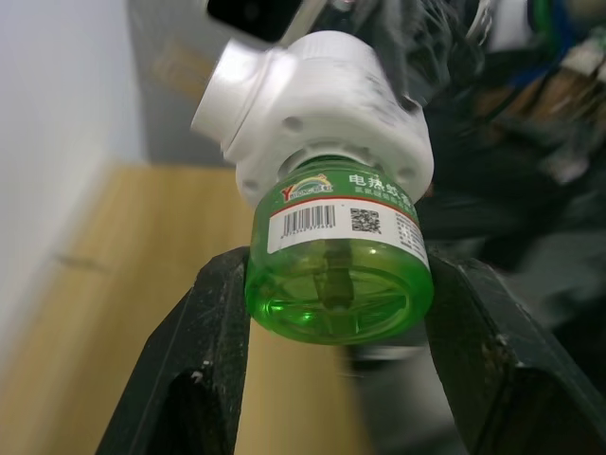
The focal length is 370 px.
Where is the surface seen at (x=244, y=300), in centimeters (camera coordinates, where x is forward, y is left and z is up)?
(8.2, 1.3, -1.7)

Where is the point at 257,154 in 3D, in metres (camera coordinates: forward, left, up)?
(0.104, 0.013, 0.020)

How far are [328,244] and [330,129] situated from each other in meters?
0.038

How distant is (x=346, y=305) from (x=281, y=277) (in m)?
0.018

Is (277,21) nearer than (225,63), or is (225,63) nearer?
(225,63)

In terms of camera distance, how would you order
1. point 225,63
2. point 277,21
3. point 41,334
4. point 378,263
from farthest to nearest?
point 41,334
point 277,21
point 225,63
point 378,263

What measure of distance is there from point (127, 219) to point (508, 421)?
20.56 inches

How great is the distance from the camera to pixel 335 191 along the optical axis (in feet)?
0.261

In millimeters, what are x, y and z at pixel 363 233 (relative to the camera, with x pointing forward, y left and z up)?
(73, -12, -2)

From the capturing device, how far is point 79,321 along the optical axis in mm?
371

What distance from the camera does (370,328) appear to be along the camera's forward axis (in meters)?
0.090

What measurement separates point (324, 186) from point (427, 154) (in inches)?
1.56

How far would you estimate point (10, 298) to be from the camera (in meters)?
0.304

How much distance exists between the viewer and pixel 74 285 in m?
0.391

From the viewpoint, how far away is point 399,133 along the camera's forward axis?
99 millimetres

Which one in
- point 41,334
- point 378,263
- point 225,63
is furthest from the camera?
point 41,334

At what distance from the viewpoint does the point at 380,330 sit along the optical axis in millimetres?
89

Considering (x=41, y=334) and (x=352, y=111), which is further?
(x=41, y=334)

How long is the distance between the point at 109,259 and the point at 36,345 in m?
0.133

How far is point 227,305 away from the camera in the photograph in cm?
6.9

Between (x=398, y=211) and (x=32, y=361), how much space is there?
1.221 ft

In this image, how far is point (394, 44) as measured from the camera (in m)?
0.117
